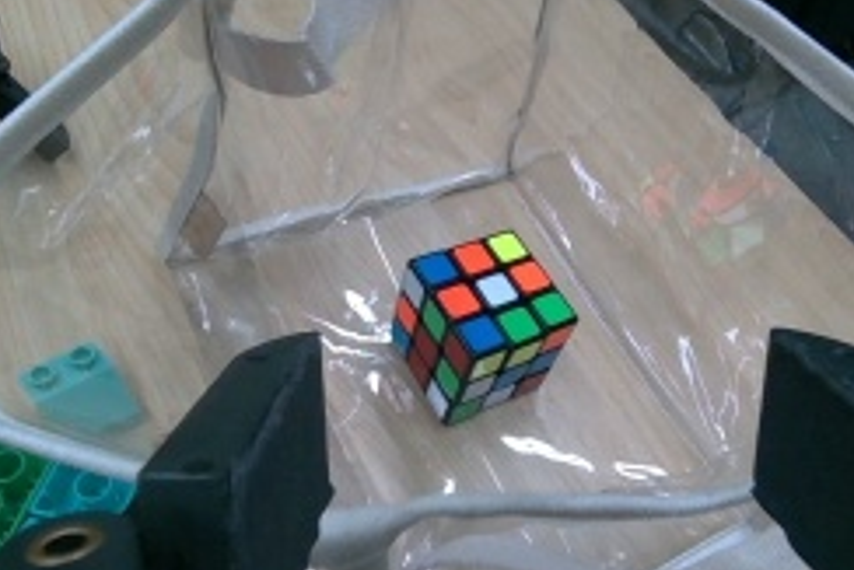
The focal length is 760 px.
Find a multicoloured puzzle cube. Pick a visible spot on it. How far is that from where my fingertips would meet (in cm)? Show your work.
Where the fingertips would meet: at (538, 373), depth ~ 11.2 cm
Multicoloured puzzle cube: at (488, 319), depth ~ 31.5 cm
Ahead = object depth - fingertip depth = 31.5 - 11.2 = 20.3 cm
Right of the fingertips ~ -0.5 cm
Down from the fingertips ~ -1.0 cm
Distance = sqrt(ahead**2 + right**2 + down**2) = sqrt(20.3**2 + (-0.5)**2 + (-1.0)**2) = 20.3 cm
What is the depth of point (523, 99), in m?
0.406
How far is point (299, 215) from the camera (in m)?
0.392
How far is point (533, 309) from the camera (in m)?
0.325
